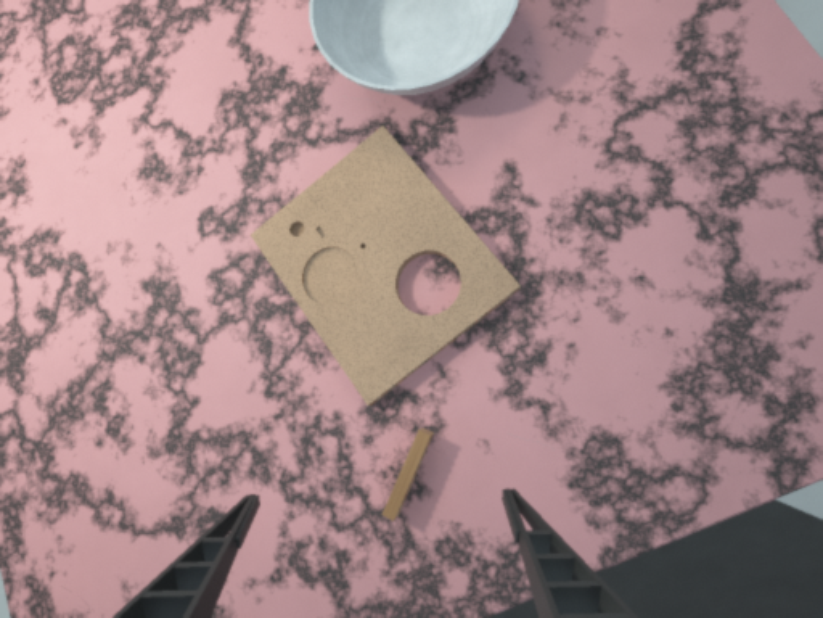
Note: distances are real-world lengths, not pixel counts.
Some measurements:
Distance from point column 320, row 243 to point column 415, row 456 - 7.5in
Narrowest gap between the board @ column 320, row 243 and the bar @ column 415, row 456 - 1.5in
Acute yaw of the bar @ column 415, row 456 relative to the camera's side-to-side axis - 66°
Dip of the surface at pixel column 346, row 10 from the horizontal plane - 45°
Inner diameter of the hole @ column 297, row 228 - 0.5in
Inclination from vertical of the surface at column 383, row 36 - 87°
